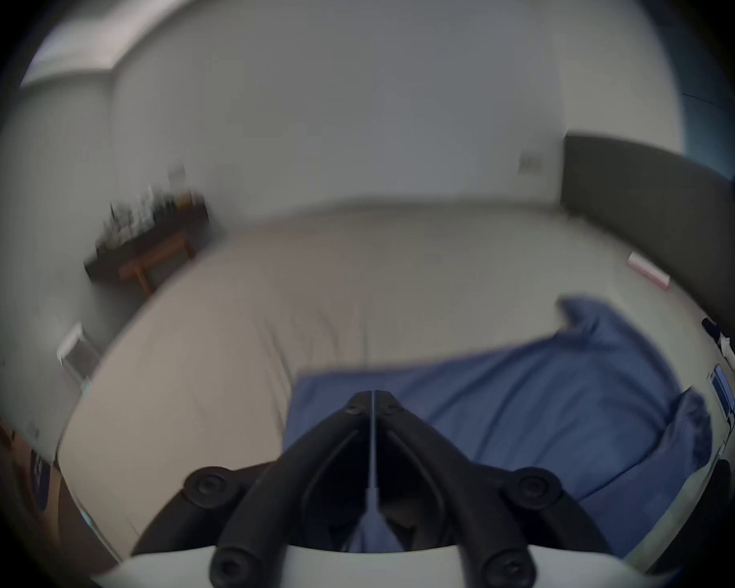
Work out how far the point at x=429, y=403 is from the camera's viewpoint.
~9.8 in
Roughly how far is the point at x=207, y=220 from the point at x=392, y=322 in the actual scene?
~58.5 in
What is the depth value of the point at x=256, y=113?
~34.4 in
